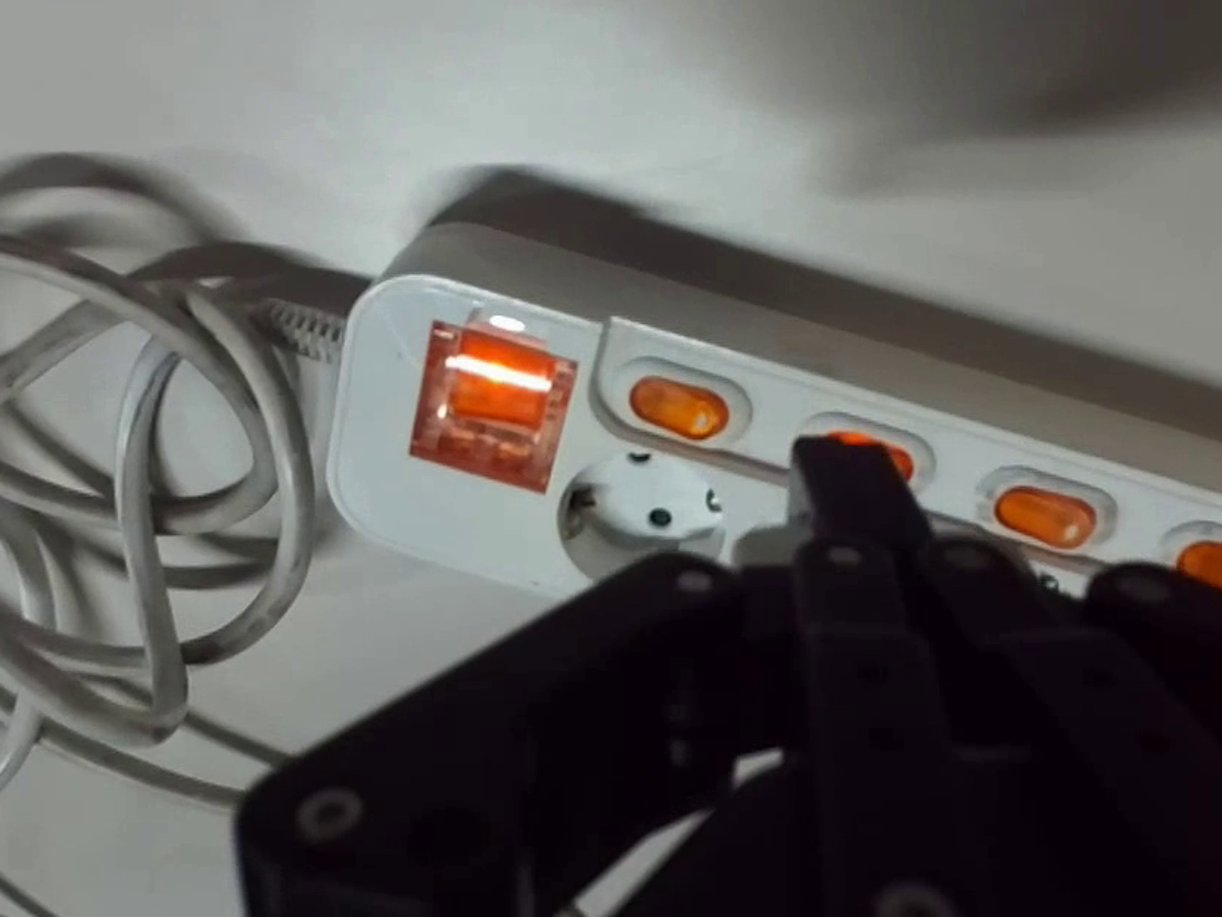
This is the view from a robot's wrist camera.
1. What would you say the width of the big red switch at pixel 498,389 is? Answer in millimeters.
32 mm.
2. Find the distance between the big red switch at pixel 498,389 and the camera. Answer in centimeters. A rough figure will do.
24 cm.
